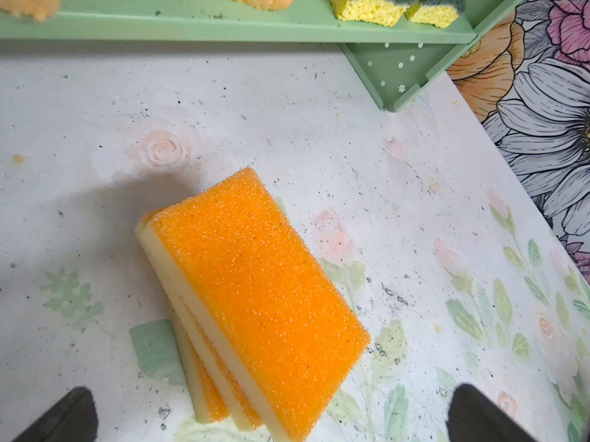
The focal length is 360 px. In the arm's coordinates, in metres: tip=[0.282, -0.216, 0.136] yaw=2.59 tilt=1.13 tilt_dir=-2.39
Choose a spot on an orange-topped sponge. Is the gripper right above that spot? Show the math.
Orange-topped sponge: pixel (282, 327)
Going straight down, the gripper lands at: (149, 438)
Error right in the image ≈ 0.040 m
Error up in the image ≈ 0.041 m
Image right, in the arm's axes = (cos(yaw), sin(yaw)) = (cos(2.59), sin(2.59)) = (-0.852, 0.524)
Image up, in the arm's axes = (-sin(yaw), cos(yaw)) = (-0.524, -0.852)
Move = error right × image right + error up × image up = 0.040 × (-0.852, 0.524) + 0.041 × (-0.524, -0.852) = (-0.056, -0.014) m
Goal = tip + move = (0.282, -0.216) + (-0.056, -0.014) = (0.226, -0.230) m
Length of the move = √((-0.056)² + (-0.014)²) = 0.058 m
Lined up (within 0.02 m)? 0.058 ≥ 0.02, so no
